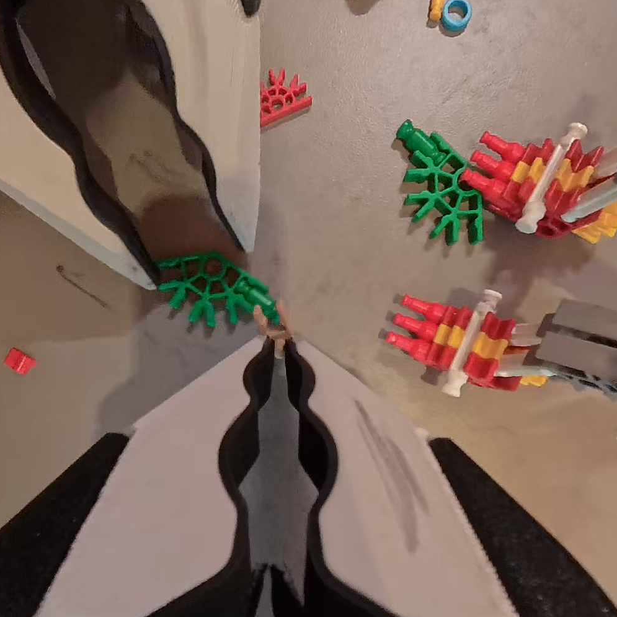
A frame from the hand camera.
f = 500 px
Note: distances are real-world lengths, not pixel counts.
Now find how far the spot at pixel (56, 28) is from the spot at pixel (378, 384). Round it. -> 16 cm
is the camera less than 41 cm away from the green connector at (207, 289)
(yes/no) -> Yes
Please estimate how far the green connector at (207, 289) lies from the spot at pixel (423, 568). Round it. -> 12 cm
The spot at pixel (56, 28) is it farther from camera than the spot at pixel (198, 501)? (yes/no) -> Yes
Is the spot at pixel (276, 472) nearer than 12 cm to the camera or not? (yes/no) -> No
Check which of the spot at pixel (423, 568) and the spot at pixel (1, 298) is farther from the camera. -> The spot at pixel (1, 298)
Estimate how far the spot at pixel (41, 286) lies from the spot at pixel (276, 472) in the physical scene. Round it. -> 10 cm
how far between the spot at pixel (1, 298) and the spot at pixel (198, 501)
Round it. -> 13 cm
